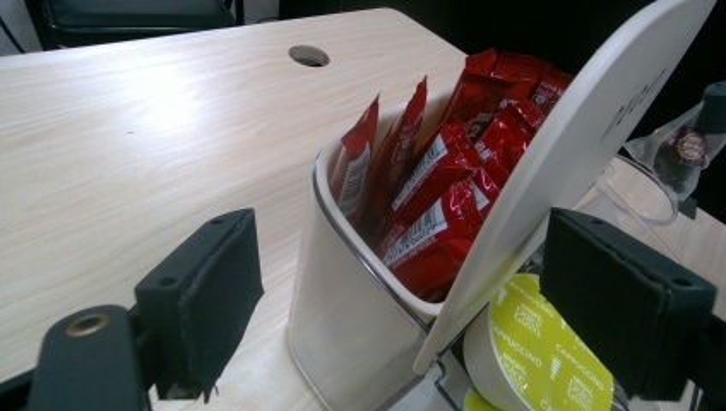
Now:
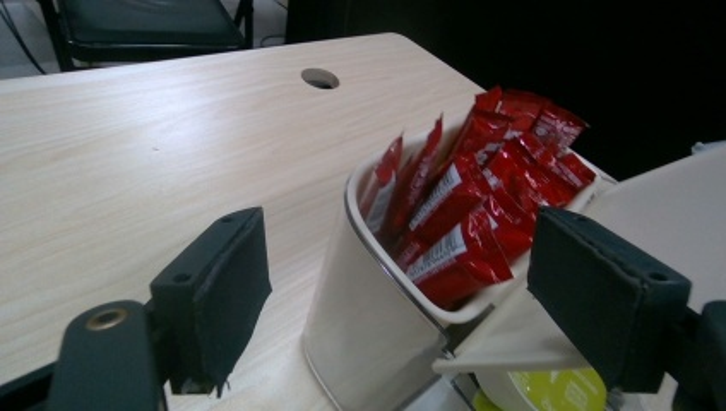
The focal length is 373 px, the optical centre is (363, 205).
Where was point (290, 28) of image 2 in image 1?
[282, 7]
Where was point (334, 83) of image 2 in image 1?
[324, 60]
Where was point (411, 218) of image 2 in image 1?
[394, 197]
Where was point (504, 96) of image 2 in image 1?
[499, 59]
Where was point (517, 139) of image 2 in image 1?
[514, 107]
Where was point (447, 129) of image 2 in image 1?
[435, 97]
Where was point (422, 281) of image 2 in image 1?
[400, 265]
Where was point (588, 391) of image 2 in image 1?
[593, 387]
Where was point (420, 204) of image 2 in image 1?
[403, 181]
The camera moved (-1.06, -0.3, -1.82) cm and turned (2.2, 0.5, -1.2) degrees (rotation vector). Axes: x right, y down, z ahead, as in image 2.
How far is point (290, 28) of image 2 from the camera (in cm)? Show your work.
In image 1: (282, 7)
Lens distortion: small
With the camera's turn undone = (282, 7) rotated by (-2.2, -0.5, 1.2) degrees = (284, 23)
Parallax in x = 284 - 290 = -6 px, too small to triangulate
Depth by eye ≈ 157.6 cm
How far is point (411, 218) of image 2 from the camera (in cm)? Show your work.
In image 1: (394, 197)
Lens distortion: small
With the camera's turn undone = (394, 197) rotated by (-2.2, -0.5, 1.2) degrees = (391, 212)
Parallax in x = 391 - 411 = -20 px
Pixels from centre = 391 - 363 = 28 px
Depth = (focal length · move right - pixels from centre · move ahead) / parallax = (373 · (-1.06) - 28 · (-1.82)) / (-20) = (-395.38 - (-50.96)) / (-20) = -344.42 / (-20) = 17.2 cm
